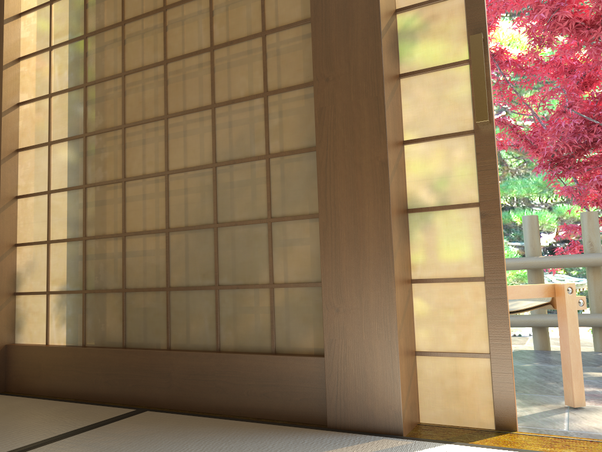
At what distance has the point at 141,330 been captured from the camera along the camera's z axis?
227 cm

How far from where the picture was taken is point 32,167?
8.82 ft

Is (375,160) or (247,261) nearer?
(375,160)

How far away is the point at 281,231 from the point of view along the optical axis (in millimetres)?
1978

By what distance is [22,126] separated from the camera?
108 inches

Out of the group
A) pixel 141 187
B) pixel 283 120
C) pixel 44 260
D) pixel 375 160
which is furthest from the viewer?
pixel 44 260

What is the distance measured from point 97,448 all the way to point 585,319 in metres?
3.42

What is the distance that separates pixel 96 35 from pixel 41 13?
18.4 inches

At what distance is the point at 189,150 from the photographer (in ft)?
7.27

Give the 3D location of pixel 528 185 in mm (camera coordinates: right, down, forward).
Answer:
(3197, -567, 7336)

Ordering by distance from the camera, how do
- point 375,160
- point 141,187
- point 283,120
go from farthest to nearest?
1. point 141,187
2. point 283,120
3. point 375,160

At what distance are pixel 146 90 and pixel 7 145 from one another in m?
0.91

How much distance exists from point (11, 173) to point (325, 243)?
6.12ft

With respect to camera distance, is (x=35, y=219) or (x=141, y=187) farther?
(x=35, y=219)

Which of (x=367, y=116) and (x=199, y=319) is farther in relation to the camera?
(x=199, y=319)

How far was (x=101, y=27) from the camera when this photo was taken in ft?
8.27

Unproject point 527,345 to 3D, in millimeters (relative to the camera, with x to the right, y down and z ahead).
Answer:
(2124, 1124, 4899)

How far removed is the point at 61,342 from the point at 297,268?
1.32 m

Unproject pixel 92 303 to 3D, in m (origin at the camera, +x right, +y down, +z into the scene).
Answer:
(-0.97, 0.36, 2.42)

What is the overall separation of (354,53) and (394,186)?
48cm

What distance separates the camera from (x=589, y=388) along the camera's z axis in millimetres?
2639

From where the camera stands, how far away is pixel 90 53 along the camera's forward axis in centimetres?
255

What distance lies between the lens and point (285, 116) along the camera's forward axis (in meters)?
2.01
